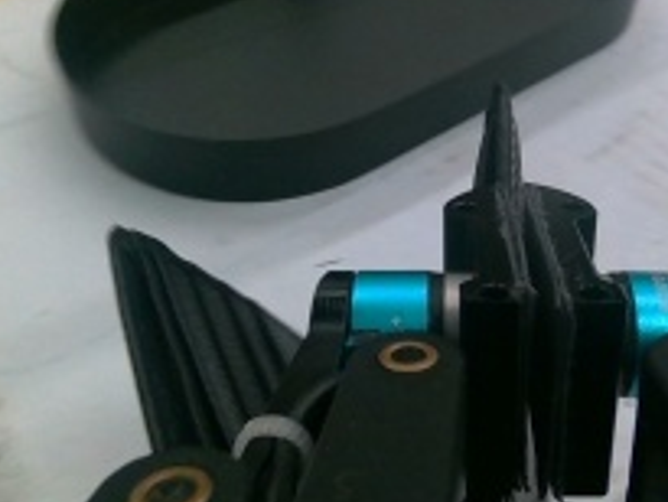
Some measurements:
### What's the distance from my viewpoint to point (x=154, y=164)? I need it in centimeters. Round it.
26 cm.

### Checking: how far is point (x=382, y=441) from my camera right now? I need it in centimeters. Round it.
6 cm.

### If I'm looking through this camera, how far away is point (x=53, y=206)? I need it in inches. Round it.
11 in.

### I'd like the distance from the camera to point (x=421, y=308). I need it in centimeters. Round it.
9 cm.

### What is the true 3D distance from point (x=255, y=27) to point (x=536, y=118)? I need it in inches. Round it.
5 in.

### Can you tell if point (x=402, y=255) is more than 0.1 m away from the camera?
Yes.

